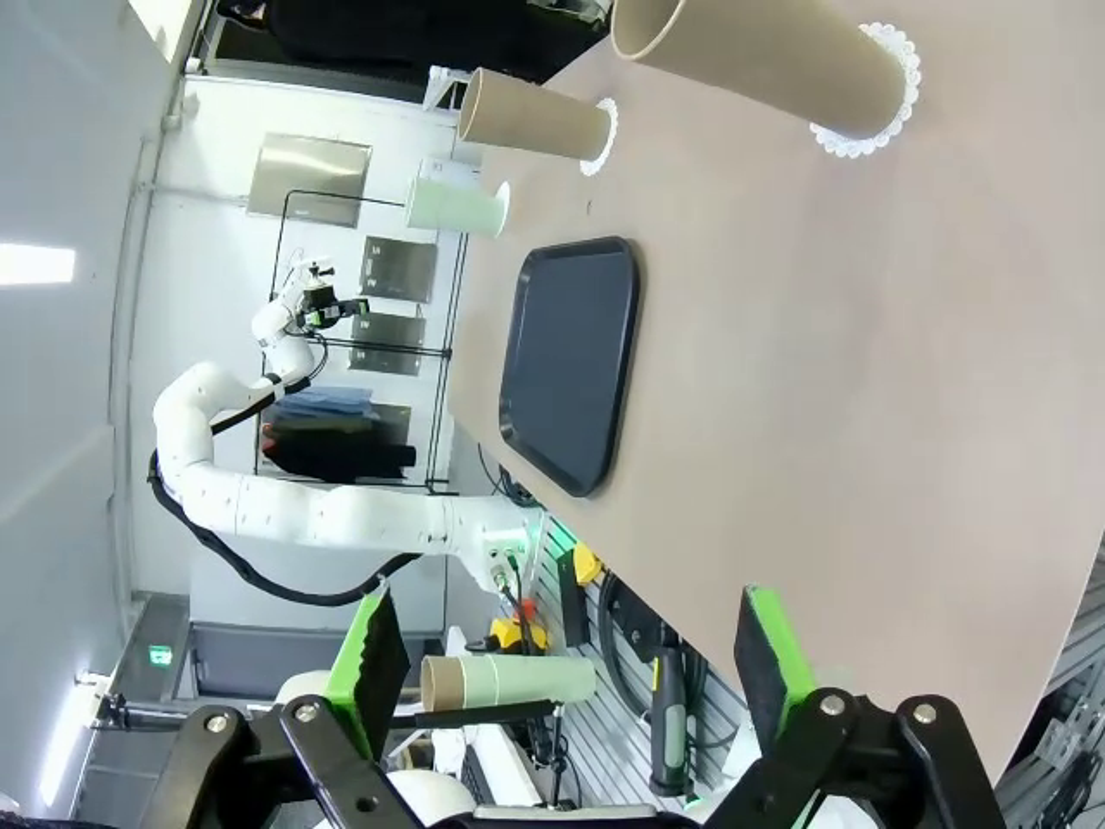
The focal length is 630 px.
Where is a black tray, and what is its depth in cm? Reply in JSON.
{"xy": [565, 370], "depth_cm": 70.0}
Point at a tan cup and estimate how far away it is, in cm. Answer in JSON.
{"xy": [515, 113], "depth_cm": 59.9}
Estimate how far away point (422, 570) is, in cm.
465.5
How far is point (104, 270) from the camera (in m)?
2.893
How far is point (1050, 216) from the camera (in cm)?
21.1
